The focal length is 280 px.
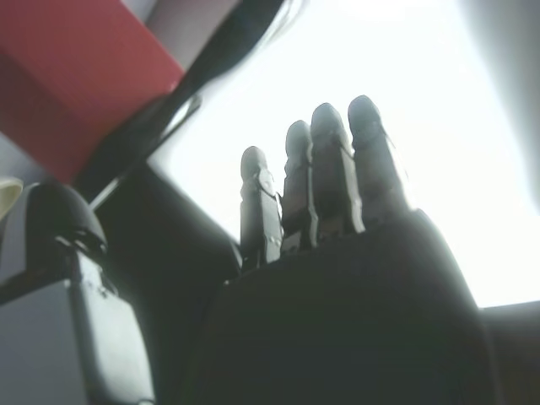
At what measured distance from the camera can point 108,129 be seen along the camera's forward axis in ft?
0.553
